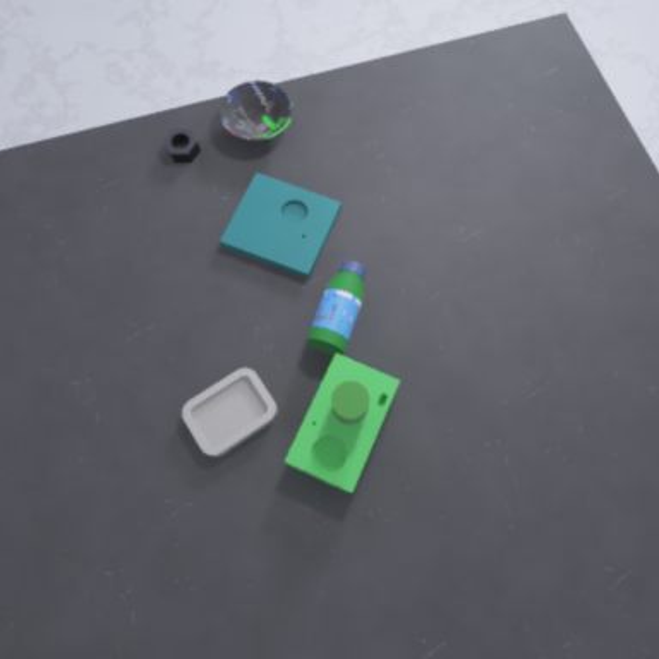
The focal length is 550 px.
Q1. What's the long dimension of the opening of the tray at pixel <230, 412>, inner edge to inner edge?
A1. 2.9 inches

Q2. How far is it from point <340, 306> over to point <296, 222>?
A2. 5.7 inches

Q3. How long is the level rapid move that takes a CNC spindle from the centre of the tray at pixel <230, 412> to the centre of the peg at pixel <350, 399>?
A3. 5.2 inches

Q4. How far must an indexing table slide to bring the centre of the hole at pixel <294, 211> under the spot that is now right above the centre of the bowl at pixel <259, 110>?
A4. 5.9 inches

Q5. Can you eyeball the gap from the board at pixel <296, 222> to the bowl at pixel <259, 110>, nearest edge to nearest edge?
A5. 1.6 inches

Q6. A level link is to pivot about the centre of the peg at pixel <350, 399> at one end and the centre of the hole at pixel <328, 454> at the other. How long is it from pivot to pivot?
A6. 2.2 inches

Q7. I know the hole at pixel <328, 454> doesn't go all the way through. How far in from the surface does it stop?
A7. 0.3 inches

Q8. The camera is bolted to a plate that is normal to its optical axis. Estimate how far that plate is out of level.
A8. 19 deg

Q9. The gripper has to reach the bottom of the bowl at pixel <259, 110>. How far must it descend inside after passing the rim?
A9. 1.1 inches

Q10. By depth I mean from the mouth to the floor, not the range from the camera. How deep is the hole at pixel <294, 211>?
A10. 0.3 inches

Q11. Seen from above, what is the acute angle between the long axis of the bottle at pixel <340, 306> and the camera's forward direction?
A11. 23 deg

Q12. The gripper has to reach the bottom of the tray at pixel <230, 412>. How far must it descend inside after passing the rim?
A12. 0.3 inches

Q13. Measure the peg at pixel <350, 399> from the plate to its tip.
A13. 1.7 inches

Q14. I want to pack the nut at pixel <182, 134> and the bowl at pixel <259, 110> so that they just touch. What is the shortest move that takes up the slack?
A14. 1.6 inches

